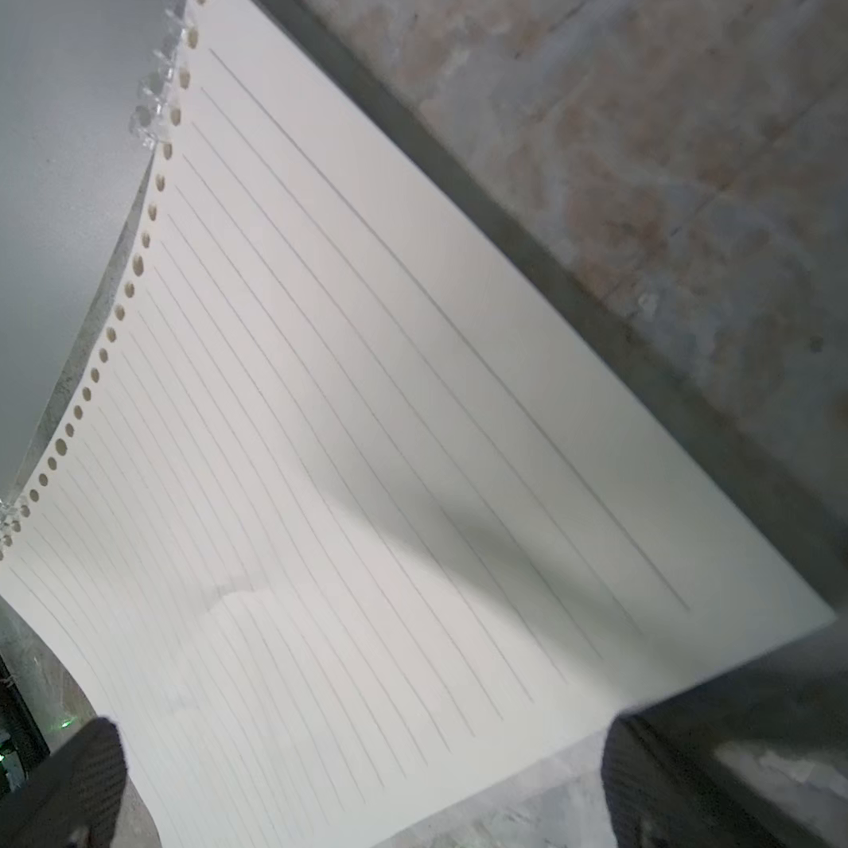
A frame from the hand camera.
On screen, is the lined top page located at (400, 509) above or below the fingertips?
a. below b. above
b
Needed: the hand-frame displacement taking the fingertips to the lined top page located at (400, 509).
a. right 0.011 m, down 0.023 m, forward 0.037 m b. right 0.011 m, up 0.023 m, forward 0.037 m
b
